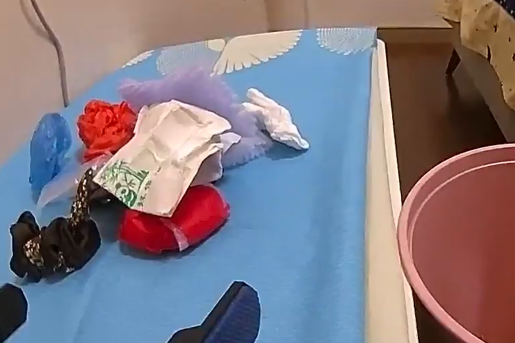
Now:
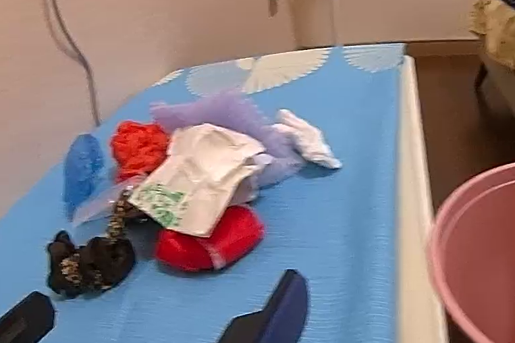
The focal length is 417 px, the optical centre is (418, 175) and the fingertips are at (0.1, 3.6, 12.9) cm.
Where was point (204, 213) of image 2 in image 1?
[168, 192]
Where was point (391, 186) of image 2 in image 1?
[360, 168]
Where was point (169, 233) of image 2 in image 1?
[133, 214]
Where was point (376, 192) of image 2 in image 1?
[345, 173]
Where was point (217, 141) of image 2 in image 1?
[183, 118]
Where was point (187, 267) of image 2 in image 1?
[150, 249]
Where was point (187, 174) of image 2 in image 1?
[151, 152]
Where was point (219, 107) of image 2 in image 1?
[186, 84]
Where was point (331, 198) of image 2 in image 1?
[298, 178]
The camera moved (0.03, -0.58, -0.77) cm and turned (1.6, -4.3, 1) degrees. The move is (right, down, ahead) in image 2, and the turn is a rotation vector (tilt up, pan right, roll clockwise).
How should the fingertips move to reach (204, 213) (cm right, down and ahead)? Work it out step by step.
Same point in image 1: (168, 192)
Lens distortion: too large to triangulate
Depth by eye ≈ 24.9 cm
Right of the camera ≈ -14.1 cm
Down from the camera ≈ 2.5 cm
From the fingertips = (right, down, depth) − fingertips = (-14.1, 2.5, 24.9) − (0.1, 3.6, 12.9) = (-14.2, -1.1, 12.0) cm
Between the fingers? no
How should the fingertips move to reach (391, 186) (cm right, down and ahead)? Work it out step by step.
Same point in image 1: (360, 168)
Lens distortion: small
Without the rotation = (360, 168) rotated by (-1.6, 4.3, -1) degrees = (392, 180)
Shift in y = 180 − 186 = -6 px, too small to triangulate
Depth by eye ≈ 33.4 cm
Right of the camera = (x − centre x) × depth ÷ focal length = (391 − 418) × 33.4 ÷ 417 = -2.2 cm
Down from the camera = (y − centre y) × depth ÷ focal length = (186 − 175) × 33.4 ÷ 417 = 0.9 cm
From the fingertips = (right, down, depth) − fingertips = (-2.2, 0.9, 33.4) − (0.1, 3.6, 12.9) = (-2.3, -2.7, 20.5) cm
Between the fingers? no
